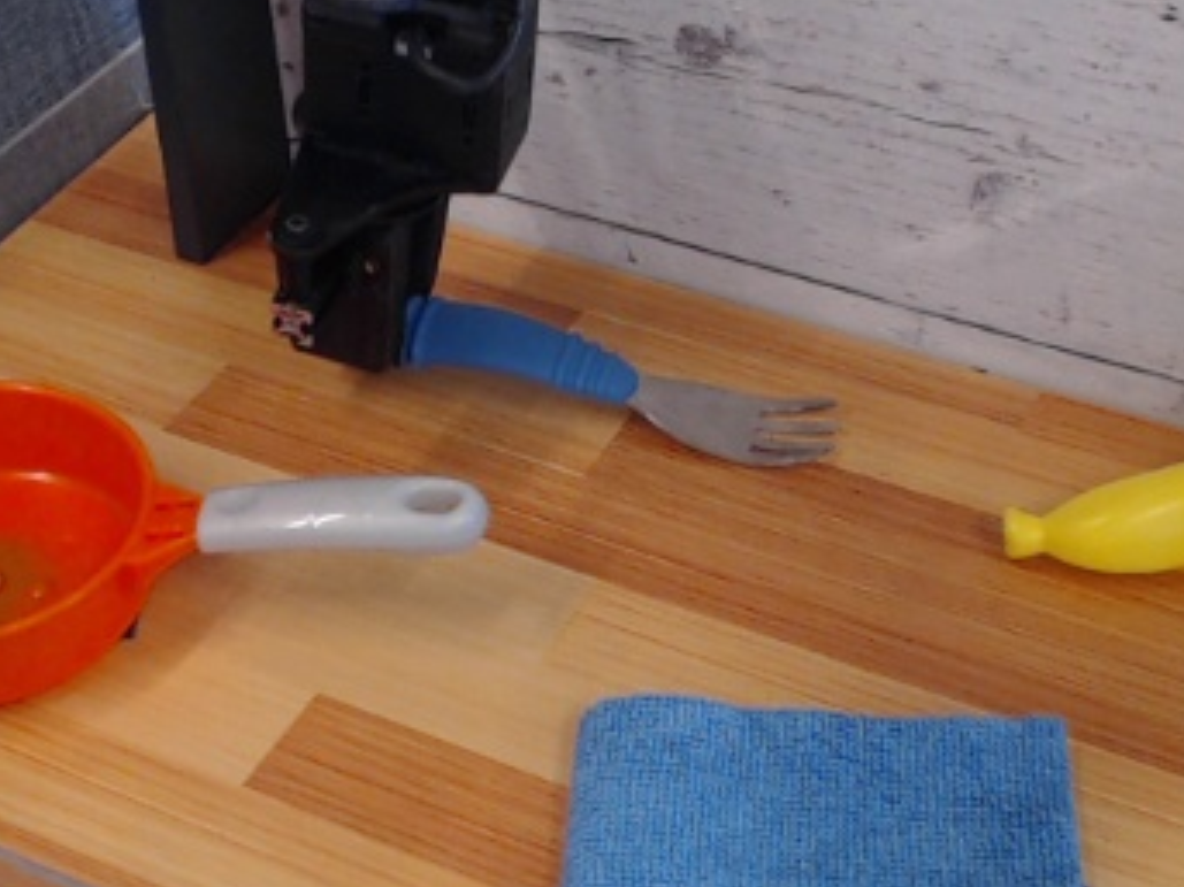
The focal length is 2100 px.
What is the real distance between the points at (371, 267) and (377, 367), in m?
0.037
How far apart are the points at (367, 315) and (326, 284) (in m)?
0.036
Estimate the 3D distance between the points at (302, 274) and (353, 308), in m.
0.045
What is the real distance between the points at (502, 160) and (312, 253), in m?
0.051
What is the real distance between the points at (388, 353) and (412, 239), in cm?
3.8
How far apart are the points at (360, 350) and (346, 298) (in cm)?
2.7
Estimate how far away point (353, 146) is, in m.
0.478
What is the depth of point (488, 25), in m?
0.445
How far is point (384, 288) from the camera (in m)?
0.491
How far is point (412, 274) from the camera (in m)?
0.544
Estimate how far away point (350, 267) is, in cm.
48.8
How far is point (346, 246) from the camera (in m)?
0.483
